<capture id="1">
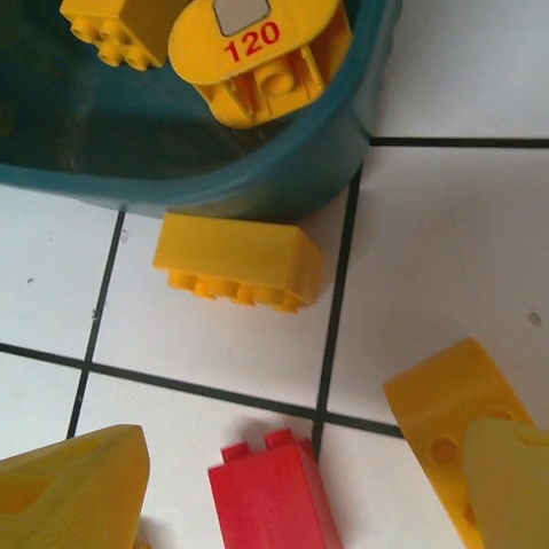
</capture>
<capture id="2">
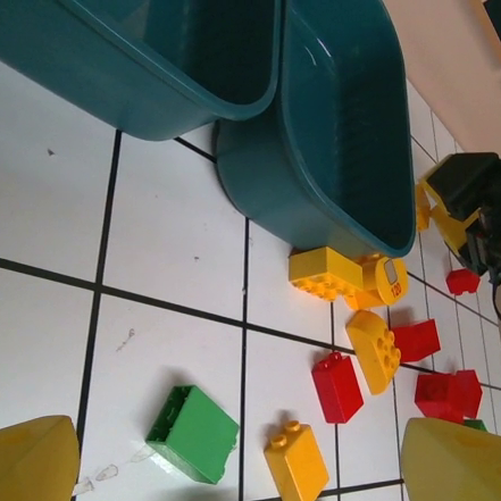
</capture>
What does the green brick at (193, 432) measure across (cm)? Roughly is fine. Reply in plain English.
roughly 4 cm
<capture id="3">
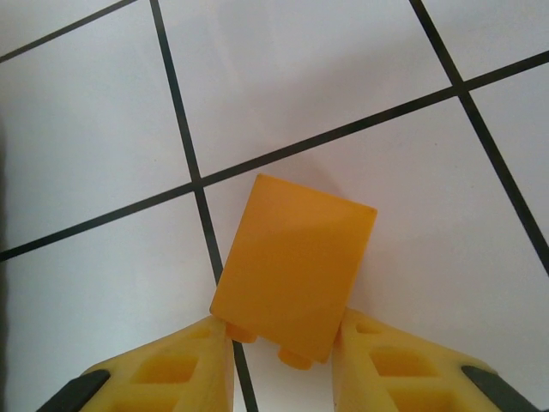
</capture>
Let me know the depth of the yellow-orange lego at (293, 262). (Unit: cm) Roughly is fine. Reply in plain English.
8 cm.
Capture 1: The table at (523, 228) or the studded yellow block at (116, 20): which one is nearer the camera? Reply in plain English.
The table is closer to the camera.
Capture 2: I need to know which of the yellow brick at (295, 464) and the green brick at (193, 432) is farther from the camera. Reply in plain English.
The yellow brick, I'd say.
